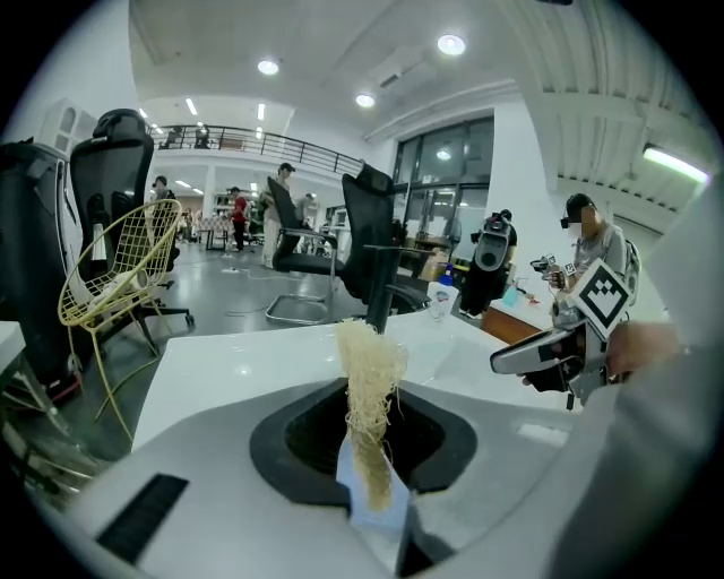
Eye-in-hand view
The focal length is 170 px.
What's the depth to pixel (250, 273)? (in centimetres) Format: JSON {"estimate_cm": 200.9}
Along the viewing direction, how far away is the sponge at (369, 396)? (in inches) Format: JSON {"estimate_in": 3.3}
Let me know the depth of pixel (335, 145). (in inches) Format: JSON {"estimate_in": 164.3}
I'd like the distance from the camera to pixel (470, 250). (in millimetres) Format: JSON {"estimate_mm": 3081}
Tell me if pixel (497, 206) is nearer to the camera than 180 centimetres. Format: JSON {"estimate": false}
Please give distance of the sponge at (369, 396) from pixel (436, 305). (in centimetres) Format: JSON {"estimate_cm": 36.9}
